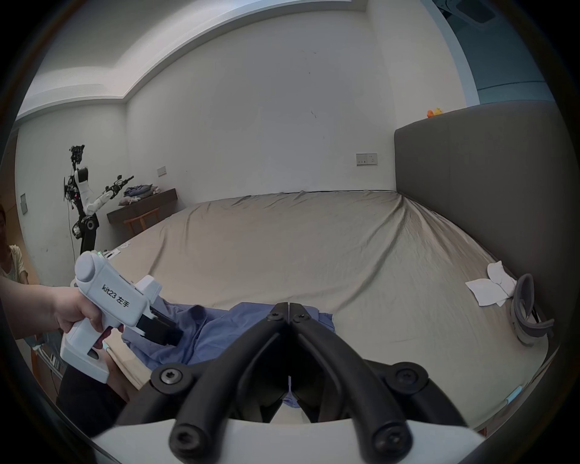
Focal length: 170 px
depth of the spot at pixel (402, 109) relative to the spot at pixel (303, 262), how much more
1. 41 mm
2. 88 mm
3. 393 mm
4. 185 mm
3.
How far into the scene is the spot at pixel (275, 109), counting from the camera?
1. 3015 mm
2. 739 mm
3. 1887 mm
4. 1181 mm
4.
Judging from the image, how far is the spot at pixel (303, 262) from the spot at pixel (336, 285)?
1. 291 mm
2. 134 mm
2.
